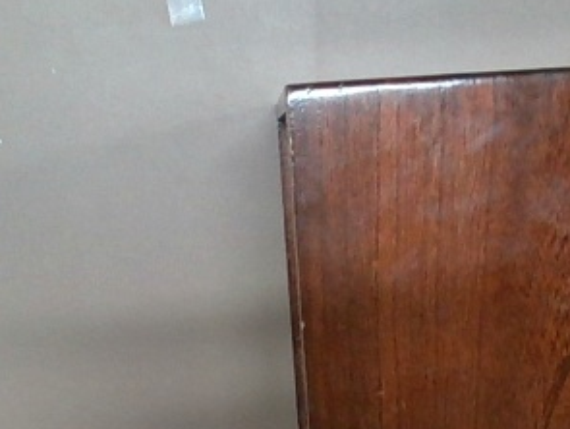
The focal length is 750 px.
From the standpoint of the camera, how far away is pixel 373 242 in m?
0.359

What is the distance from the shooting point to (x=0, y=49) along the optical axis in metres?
0.547

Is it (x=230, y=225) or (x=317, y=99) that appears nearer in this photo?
(x=317, y=99)

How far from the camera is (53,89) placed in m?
0.551

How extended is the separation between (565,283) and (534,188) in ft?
0.162

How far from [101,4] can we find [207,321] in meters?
0.240

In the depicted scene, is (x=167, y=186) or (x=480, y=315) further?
(x=167, y=186)

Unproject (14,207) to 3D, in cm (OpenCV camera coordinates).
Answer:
(-20.0, -0.4, 55.8)

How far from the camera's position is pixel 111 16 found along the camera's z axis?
548 mm

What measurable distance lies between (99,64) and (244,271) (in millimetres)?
182

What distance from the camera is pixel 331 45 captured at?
557 millimetres

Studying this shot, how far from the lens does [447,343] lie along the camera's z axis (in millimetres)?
365

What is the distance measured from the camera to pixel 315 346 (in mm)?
362

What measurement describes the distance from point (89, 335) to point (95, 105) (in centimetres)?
17.2

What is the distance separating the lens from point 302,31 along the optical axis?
555 mm

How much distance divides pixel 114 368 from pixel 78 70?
0.222 m

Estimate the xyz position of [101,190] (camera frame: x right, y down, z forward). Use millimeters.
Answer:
(-136, -17, 560)

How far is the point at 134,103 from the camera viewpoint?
0.555 meters

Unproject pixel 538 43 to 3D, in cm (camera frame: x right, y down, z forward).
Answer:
(18.4, -12.2, 56.3)

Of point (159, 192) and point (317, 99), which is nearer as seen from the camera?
point (317, 99)

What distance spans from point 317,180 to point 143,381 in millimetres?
292
